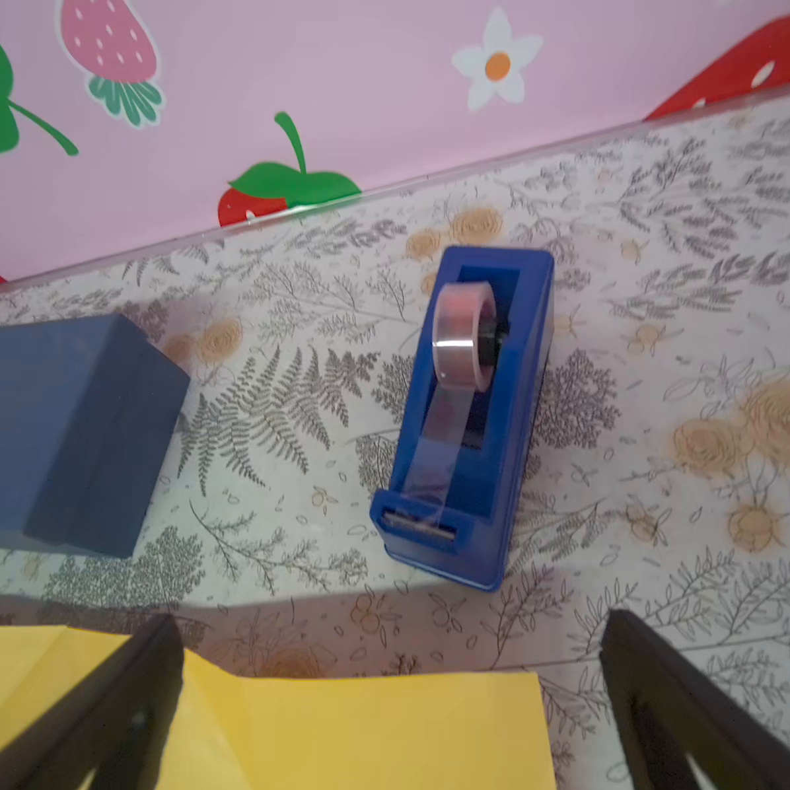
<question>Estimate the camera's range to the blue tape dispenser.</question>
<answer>17.8 centimetres from the camera.</answer>
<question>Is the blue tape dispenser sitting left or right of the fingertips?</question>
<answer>Right!</answer>
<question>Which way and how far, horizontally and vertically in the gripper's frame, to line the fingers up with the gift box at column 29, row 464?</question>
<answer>Move 20.1 centimetres to the left and 5.5 centimetres down.</answer>
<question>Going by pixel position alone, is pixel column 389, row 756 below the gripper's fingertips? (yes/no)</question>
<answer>Yes.</answer>
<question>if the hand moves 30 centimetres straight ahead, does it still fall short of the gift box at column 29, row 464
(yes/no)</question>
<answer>No.</answer>
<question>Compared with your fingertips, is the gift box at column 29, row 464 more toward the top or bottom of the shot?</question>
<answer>The gift box at column 29, row 464 is closer to the top edge than the fingertips.</answer>
